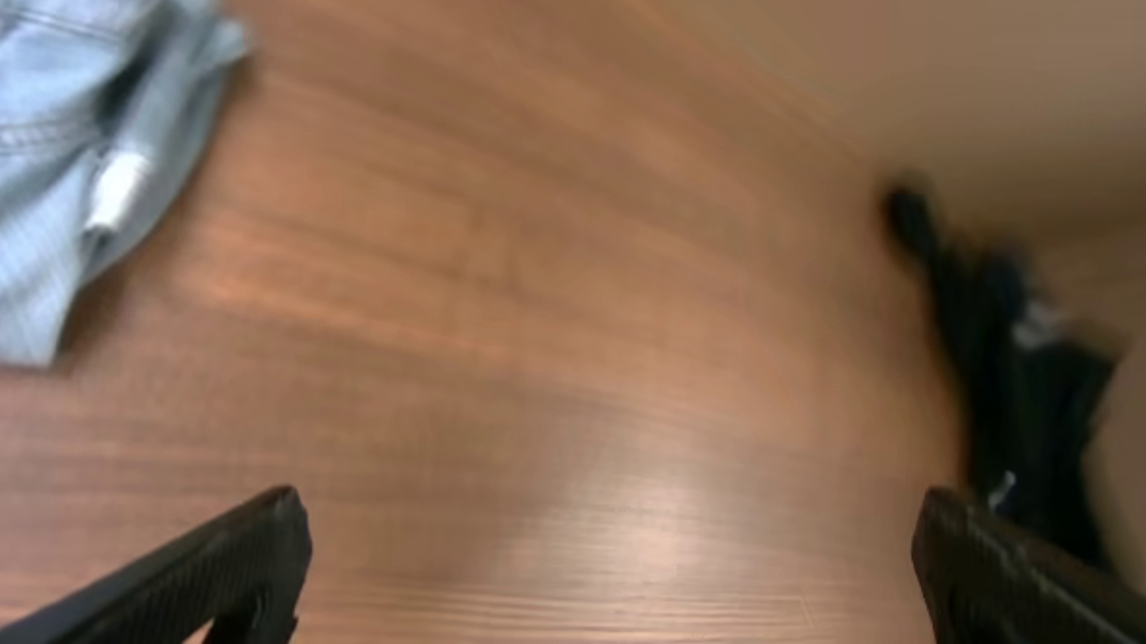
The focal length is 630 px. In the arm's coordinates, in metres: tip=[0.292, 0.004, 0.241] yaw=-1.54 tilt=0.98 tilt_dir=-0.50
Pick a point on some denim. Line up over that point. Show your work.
Denim: pixel (121, 45)
Where the gripper would land: (272, 515)
Offset right in the picture ~ -0.096 m
Offset up in the picture ~ 0.170 m
Picture right, in the arm's axes = (cos(yaw), sin(yaw)) = (cos(-1.54), sin(-1.54)) = (0.031, -1.000)
Picture up, in the arm's axes = (-sin(yaw), cos(yaw)) = (1.000, 0.031)
Move = offset right * picture right + offset up * picture up = -0.096 * (0.031, -1.000) + 0.170 * (1.000, 0.031) = (0.167, 0.101) m
New position = tip + move = (0.292, 0.004) + (0.167, 0.101) = (0.459, 0.105) m
Length of the move = sqrt(0.167**2 + 0.101**2) = 0.195 m
Lined up to begin with (within 0.02 m)? 0.195 >= 0.02, so no
